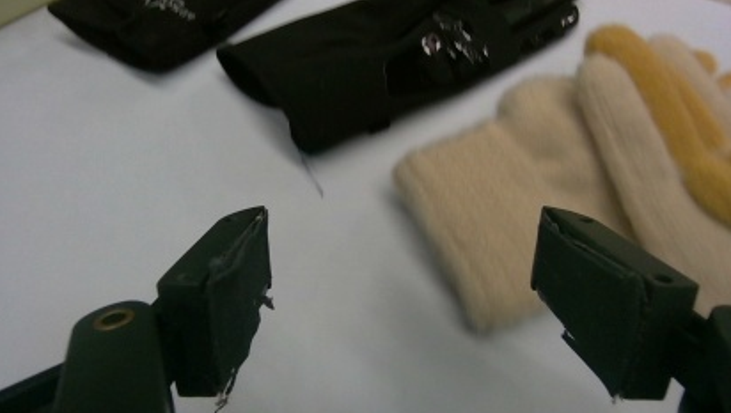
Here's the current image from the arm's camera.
Find the distance between the black glove at (384,64) and the camera. I need it in cm.
~18.3 centimeters

Depth of the cream glove at (526,217) from the viewer (cm)?
~14.2 centimeters

Tell me the distance from the camera to the spot at pixel (215,68). I need it in cm.
~21.8 centimeters

Which is farther from the spot the photo was taken from, the spot at pixel (488,151) or the spot at pixel (389,405)?
the spot at pixel (488,151)

The spot at pixel (552,275) is less than 20 centimeters from camera, true? Reply YES or NO.
YES

What is the distance between the camera and the spot at pixel (542,153) (cm)?
~15.4 centimeters

